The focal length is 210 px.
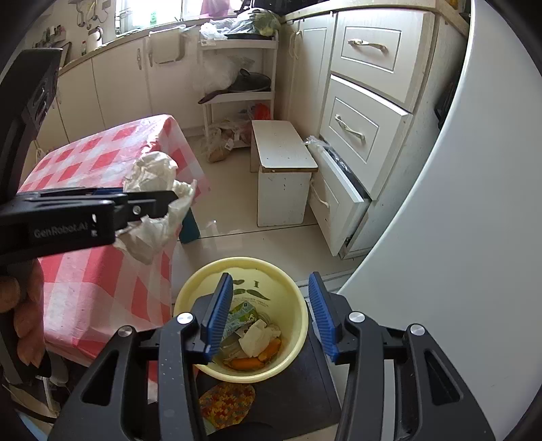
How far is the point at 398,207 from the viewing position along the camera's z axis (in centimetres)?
47.3

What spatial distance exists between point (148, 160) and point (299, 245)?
0.624m

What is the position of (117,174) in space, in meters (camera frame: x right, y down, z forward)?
(-0.234, -0.080, 0.247)

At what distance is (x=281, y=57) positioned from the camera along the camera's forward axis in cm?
76.3

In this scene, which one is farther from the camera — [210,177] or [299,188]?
[210,177]

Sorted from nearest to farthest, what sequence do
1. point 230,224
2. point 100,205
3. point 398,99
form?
point 100,205 → point 398,99 → point 230,224

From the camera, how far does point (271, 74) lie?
2.727 feet

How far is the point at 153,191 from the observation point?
11.4 cm

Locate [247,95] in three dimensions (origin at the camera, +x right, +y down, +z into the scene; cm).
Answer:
(-11.5, -62.2, 84.0)

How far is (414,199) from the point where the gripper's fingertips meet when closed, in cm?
15.4

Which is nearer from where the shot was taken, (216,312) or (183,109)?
(216,312)

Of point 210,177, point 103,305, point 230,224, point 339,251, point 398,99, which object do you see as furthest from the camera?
point 210,177

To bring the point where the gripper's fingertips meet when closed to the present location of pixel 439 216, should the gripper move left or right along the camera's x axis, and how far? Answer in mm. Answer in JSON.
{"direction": "right", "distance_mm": 146}

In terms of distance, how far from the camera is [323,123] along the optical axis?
58.8 centimetres

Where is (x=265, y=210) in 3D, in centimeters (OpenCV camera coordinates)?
(-2.2, -5.8, 70.2)

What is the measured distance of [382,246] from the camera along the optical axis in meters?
0.220

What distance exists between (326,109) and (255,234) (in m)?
0.479

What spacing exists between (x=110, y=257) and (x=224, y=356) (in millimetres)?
379

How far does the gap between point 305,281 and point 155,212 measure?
0.575 m

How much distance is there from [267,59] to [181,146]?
2.869 feet

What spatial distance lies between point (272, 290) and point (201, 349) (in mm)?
355

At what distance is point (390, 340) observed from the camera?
65 mm

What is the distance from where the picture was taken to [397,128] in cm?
30.5

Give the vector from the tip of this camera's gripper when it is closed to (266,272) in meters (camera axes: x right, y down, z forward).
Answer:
(-0.010, 0.046, 0.245)

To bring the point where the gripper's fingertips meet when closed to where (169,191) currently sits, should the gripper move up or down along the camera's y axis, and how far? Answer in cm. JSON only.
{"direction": "up", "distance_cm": 6.0}

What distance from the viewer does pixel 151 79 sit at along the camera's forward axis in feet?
2.635
